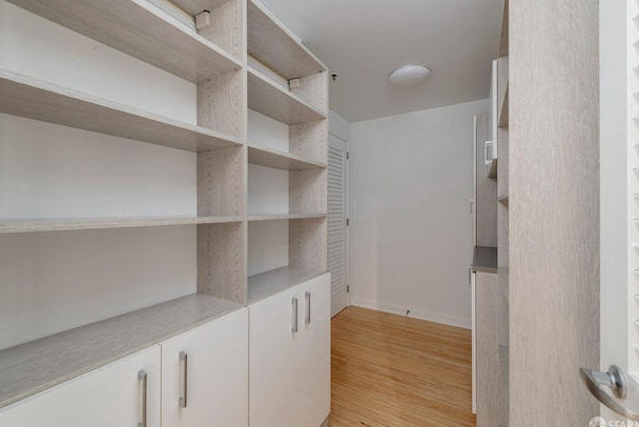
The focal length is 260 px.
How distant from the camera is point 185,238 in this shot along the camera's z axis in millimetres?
1237

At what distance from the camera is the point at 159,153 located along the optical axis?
1.14 metres

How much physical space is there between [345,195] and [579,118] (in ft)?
9.01

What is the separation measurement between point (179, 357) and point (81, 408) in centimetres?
24

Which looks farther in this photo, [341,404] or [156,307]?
[341,404]

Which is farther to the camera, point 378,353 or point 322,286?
point 378,353

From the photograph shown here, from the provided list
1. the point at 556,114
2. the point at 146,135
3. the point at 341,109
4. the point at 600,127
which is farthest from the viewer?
the point at 341,109

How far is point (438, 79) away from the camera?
7.56ft

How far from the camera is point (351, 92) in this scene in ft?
8.47

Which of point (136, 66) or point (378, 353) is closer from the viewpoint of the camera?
point (136, 66)

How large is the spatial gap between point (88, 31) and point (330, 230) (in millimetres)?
2566

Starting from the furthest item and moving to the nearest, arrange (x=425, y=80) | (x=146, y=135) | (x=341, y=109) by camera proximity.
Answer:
(x=341, y=109)
(x=425, y=80)
(x=146, y=135)

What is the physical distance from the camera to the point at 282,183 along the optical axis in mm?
1825

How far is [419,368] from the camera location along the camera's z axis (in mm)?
2174

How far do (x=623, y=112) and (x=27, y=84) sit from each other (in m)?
1.27

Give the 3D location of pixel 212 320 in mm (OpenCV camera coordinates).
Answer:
(-398, 399, 982)

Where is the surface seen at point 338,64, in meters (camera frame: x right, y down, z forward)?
(0.16, -1.21, 2.08)

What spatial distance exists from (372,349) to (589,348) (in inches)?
79.4

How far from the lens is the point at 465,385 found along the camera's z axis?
197cm

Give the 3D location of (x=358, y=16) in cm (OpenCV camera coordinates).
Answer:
(24, -119, 154)

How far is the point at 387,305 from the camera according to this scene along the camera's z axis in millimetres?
3272

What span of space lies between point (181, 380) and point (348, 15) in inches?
77.4

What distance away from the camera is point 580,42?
71 cm
